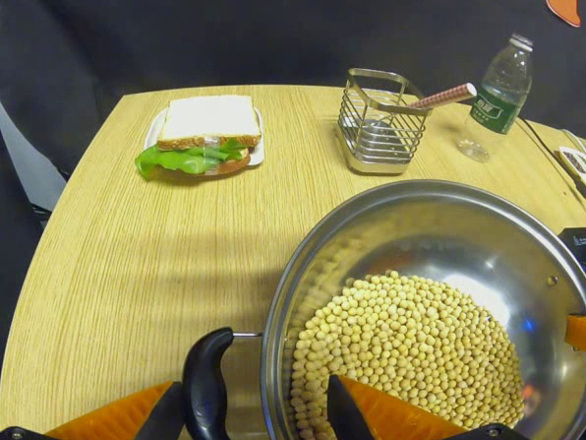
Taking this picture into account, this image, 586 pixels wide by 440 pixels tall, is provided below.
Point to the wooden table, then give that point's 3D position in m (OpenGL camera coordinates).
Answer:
(134, 274), at (-0.135, -0.052, -0.241)

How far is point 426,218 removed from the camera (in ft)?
0.759

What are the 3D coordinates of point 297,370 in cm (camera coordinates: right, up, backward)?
(0.5, -10.6, -17.6)

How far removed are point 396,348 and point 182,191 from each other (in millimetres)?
263

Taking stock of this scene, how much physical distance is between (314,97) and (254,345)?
44.2cm

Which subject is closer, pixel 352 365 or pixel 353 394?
pixel 353 394

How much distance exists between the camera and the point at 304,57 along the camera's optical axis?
0.512 m

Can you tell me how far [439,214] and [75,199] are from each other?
36.5 centimetres

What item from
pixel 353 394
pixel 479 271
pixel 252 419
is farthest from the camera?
pixel 479 271

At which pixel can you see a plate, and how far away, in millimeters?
(258, 157), 349 millimeters

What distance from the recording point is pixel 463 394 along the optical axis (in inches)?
7.16

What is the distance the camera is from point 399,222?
22.8 cm

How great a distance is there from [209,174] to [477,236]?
0.264m

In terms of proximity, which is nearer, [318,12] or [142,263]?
[142,263]

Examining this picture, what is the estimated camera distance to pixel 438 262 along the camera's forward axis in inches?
9.91

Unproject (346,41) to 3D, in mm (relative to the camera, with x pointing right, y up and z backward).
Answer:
(108, 363, -478)

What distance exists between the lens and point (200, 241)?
0.273 meters

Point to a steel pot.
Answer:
(439,274)

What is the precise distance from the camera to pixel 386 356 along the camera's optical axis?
20.1 centimetres

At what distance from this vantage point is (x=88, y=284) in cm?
22.7
